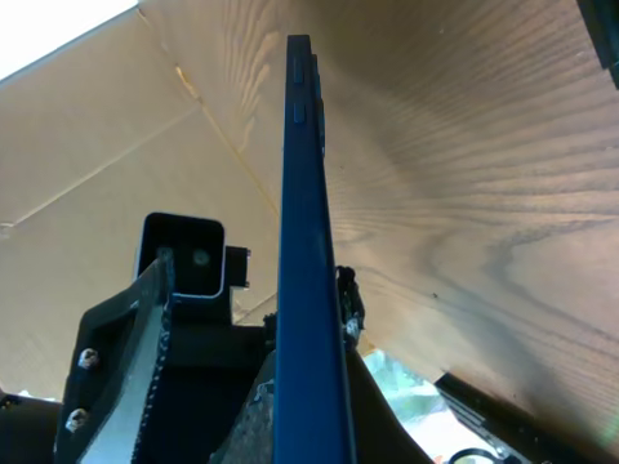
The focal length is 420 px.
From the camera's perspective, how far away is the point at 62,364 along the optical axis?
2.373 ft

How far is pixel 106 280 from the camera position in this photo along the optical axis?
74.1cm

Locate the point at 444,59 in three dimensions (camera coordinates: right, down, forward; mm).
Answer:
(58, -74, 180)

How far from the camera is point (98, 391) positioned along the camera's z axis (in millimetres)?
131

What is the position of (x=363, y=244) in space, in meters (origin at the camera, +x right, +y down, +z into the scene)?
(0.058, 0.013, 0.458)

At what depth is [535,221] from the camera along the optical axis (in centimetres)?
19.5

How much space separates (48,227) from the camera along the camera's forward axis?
0.72m

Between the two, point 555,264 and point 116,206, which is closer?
point 555,264

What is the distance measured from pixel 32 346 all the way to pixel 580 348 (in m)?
0.81

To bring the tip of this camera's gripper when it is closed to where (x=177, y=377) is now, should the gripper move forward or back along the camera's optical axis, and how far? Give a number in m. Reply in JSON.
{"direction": "forward", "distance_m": 0.072}

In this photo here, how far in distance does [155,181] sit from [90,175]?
11.1 centimetres

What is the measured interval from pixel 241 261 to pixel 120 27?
0.72 meters

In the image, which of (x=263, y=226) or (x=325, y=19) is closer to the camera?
(x=325, y=19)

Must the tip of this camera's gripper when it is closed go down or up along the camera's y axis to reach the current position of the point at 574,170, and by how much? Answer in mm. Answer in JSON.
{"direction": "up", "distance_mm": 57}

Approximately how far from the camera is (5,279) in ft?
2.31

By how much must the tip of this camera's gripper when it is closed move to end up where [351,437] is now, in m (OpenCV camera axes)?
(0.008, -0.005, -0.035)

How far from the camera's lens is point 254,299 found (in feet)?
2.64

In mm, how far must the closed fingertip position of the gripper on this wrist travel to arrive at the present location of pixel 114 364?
73

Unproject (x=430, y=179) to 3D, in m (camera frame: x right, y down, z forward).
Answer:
(0.073, -0.031, 0.253)

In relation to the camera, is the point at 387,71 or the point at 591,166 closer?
the point at 591,166

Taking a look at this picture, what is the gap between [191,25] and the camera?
1.649 feet

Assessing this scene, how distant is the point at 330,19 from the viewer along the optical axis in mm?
236

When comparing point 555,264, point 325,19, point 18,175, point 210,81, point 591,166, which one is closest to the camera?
point 591,166

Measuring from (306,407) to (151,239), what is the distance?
157mm

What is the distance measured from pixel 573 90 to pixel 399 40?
3.36 inches

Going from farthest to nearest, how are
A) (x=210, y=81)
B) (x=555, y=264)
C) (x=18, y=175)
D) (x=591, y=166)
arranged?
(x=18, y=175) → (x=210, y=81) → (x=555, y=264) → (x=591, y=166)

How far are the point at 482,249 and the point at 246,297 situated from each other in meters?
0.60
